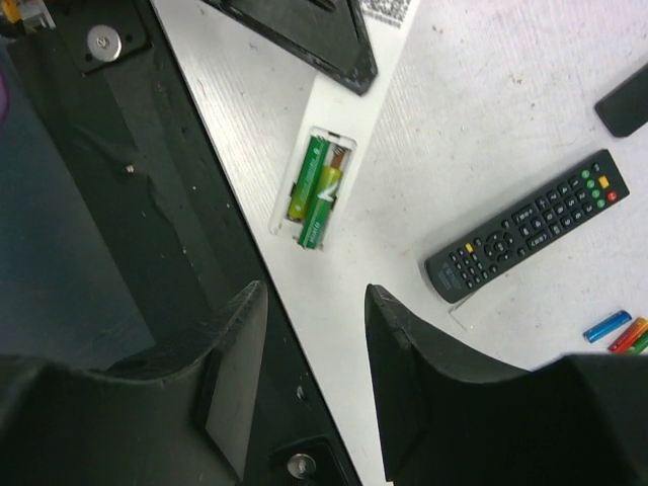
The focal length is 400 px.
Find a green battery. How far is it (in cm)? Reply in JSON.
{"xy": [318, 147], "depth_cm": 19.5}
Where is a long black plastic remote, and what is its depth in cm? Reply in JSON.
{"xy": [590, 187], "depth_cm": 33.6}
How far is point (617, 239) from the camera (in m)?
0.36
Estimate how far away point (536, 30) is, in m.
0.33
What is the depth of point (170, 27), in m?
0.34
